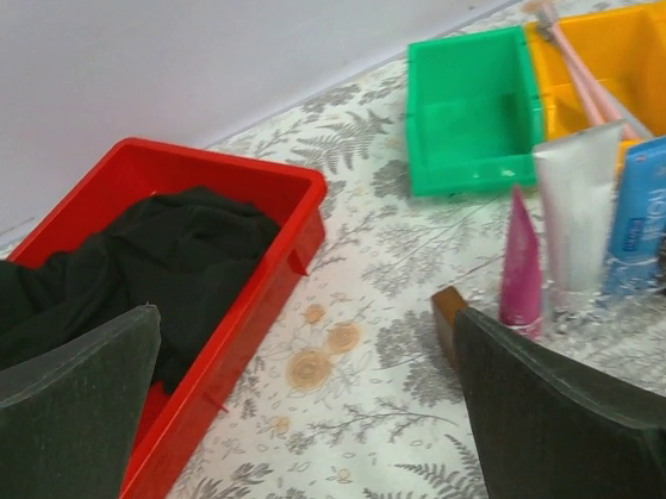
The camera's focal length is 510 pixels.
point (x=27, y=376) depth:
9.0 centimeters.
depth to point (x=552, y=120):
45.5 centimeters.
more distant: point (x=62, y=86) or point (x=454, y=183):
Point (x=62, y=86).
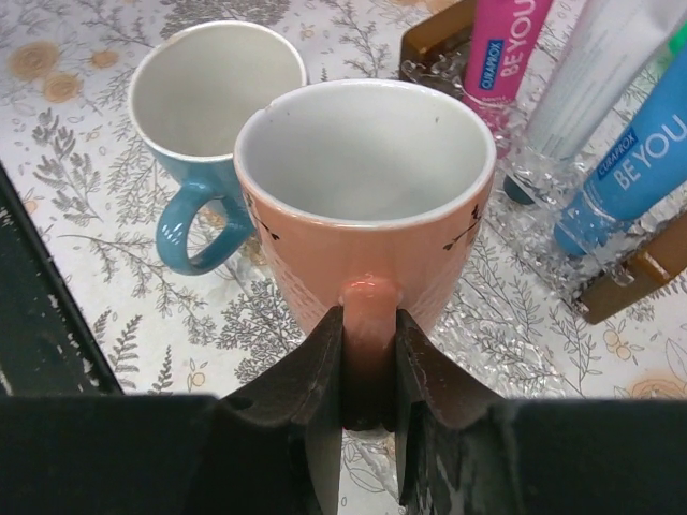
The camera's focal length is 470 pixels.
point (x=331, y=343) depth:
11.0 centimeters.
depth to point (x=129, y=320):
28.8 centimeters.
more distant: point (x=310, y=94) or point (x=340, y=322):
Point (x=310, y=94).
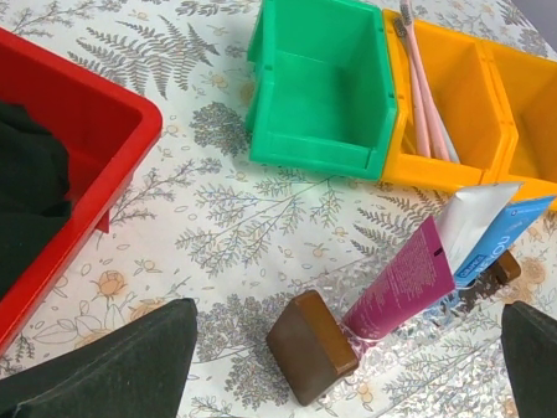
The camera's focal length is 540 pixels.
point (x=46, y=98) depth:
41.0 centimeters.
depth to point (x=243, y=294):
41.9 centimeters.
more distant: point (x=155, y=21) or point (x=168, y=196):
Point (x=155, y=21).
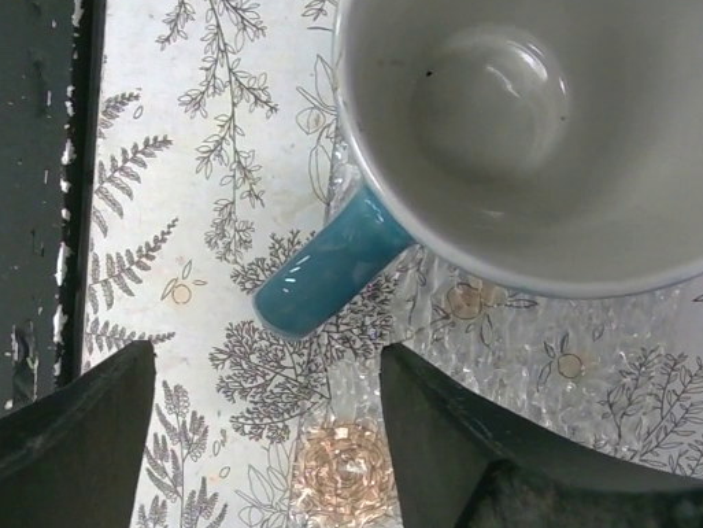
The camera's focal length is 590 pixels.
point (x=426, y=494) depth:
11.0 centimeters.
depth to point (x=145, y=412):
13.4 centimeters.
more distant: point (x=685, y=231) or point (x=455, y=34):
Point (x=455, y=34).
